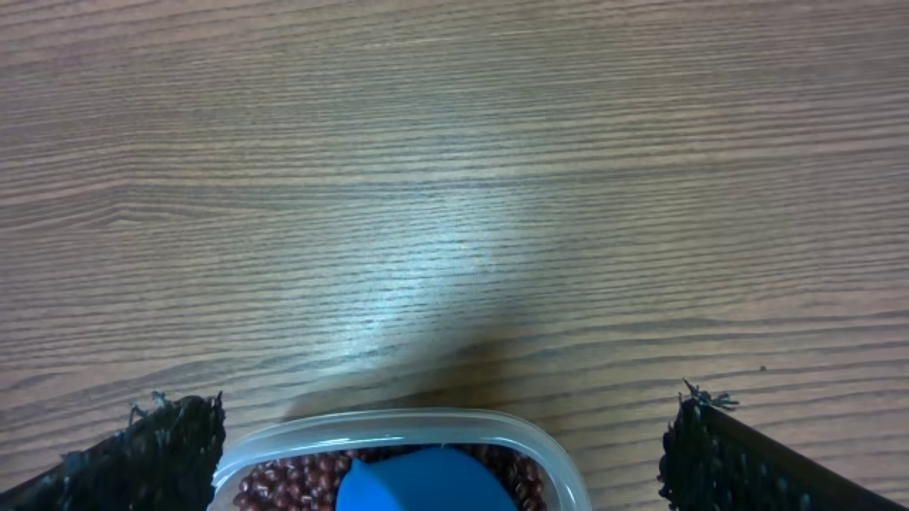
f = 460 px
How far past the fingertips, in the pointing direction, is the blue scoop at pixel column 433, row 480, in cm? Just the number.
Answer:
4.6
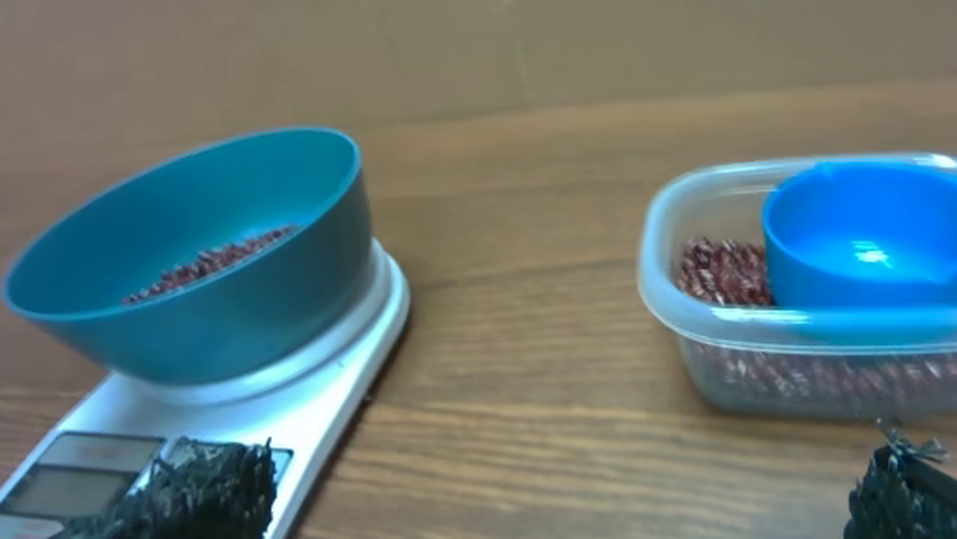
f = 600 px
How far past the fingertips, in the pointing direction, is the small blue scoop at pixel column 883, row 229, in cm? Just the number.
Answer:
19.3
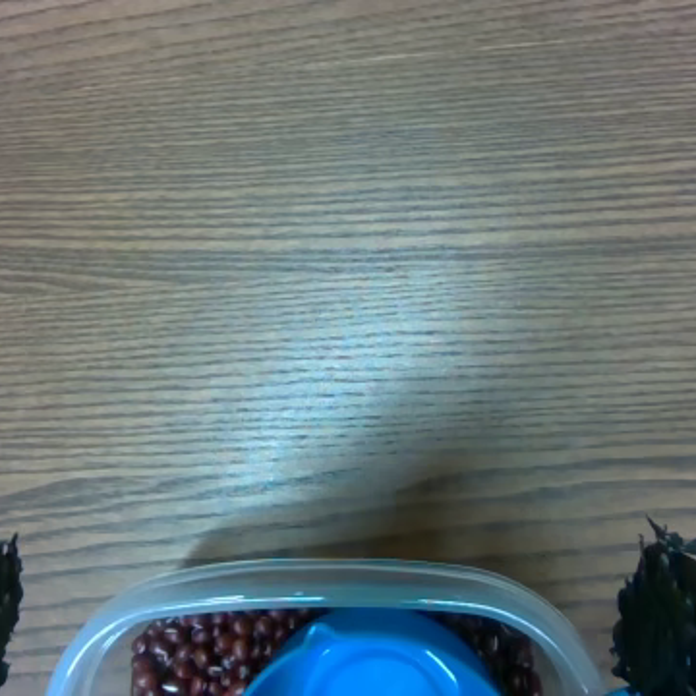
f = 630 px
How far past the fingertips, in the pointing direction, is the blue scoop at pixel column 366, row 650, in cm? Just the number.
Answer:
4.5
